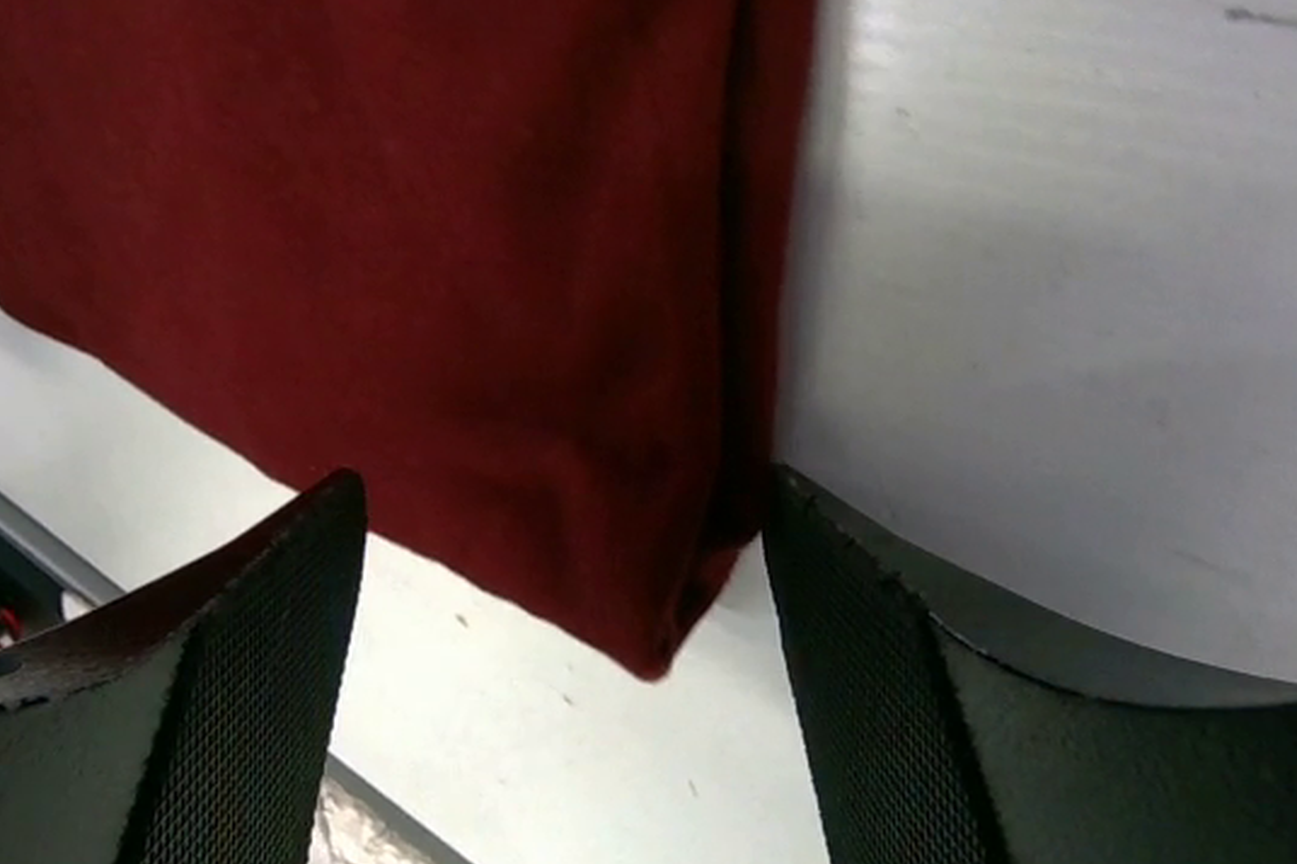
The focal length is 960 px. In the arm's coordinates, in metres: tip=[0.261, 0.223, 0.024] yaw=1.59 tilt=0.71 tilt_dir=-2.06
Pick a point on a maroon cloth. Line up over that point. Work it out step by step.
Maroon cloth: at (366, 85)
Going straight down, the gripper lands at: (598, 443)
Error right in the picture: about -0.044 m
Error up in the picture: about 0.051 m
Picture right, in the arm's axes = (cos(yaw), sin(yaw)) = (cos(1.59), sin(1.59)) = (-0.019, 1.000)
Picture up, in the arm's axes = (-sin(yaw), cos(yaw)) = (-1.000, -0.019)
Move = error right * picture right + error up * picture up = -0.044 * (-0.019, 1.000) + 0.051 * (-1.000, -0.019) = (-0.050, -0.045) m
New position = tip + move = (0.261, 0.223) + (-0.050, -0.045) = (0.211, 0.178) m
Length of the move = sqrt((-0.050)^2 + (-0.045)^2) = 0.067 m
Already lined up (within 0.02 m)? 0.067 >= 0.02, so no
